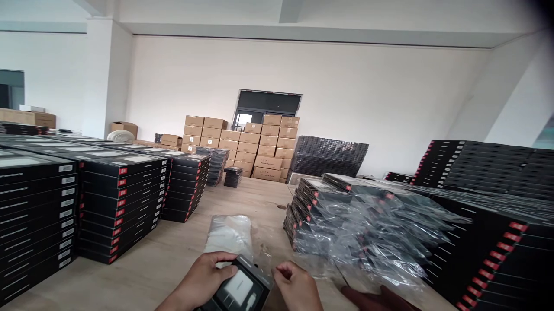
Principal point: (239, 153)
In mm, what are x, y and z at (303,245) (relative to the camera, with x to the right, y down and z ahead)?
(205, 391, 440)

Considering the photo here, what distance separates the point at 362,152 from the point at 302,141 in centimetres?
102.6

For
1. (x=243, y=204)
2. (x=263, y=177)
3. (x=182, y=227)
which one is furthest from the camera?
(x=263, y=177)

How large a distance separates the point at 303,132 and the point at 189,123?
2.133m

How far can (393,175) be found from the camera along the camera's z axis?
3.407 ft

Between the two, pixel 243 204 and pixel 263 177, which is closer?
pixel 243 204

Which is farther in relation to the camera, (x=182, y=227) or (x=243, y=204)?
(x=243, y=204)

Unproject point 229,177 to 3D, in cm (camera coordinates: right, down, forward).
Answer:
(-6.2, 22.9, 97.3)

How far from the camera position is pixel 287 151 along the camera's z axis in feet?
7.612

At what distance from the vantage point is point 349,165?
2.269m

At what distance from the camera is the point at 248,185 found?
1067mm

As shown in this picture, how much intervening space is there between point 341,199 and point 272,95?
2670mm

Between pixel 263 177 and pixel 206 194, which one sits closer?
pixel 206 194

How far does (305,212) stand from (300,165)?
2113 mm

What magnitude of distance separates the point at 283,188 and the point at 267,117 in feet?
5.017

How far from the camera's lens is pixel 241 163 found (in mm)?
2545

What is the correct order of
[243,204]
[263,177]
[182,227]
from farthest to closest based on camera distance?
[263,177]
[243,204]
[182,227]

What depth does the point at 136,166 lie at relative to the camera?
343 millimetres

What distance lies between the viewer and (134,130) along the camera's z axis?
3.187 metres

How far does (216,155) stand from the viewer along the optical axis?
87.8 cm

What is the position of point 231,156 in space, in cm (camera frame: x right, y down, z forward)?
(-12.3, 8.1, 247.8)

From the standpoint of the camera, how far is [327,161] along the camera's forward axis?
2.345 metres

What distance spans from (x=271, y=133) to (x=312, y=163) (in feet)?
3.153
